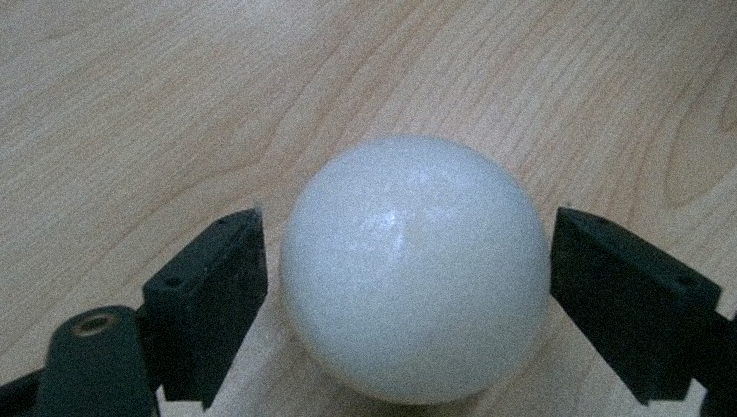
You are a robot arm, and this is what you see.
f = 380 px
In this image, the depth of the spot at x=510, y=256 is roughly 0.084 m.
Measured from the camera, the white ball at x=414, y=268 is 0.082 m away.
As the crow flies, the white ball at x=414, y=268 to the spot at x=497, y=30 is 0.119 m.
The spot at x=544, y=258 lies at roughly 0.077 m from the camera.
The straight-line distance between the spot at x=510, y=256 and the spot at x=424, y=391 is 0.035 m.
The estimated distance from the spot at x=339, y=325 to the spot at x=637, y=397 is 0.058 m.
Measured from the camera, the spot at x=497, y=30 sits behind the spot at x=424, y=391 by 0.073 m.
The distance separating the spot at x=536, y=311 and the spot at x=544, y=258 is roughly 0.011 m.
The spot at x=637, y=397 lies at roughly 0.069 m from the camera.
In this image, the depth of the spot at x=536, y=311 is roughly 0.078 m.
